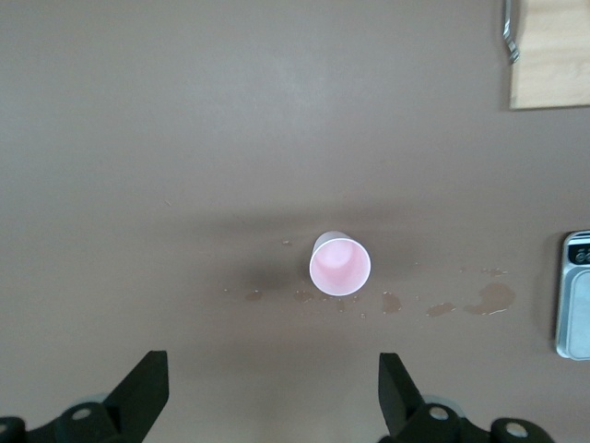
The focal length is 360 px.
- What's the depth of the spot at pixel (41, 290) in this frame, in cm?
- 53.0 centimeters, roughly.
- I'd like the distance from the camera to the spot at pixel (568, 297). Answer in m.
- Roughly 0.525 meters from the viewpoint.
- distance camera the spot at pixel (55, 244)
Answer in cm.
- Around 51.5 centimeters.
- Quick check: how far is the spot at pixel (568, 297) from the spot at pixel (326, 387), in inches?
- That's roughly 15.4 inches.
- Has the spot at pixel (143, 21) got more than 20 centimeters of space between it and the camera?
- Yes
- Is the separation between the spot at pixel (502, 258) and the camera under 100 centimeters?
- Yes
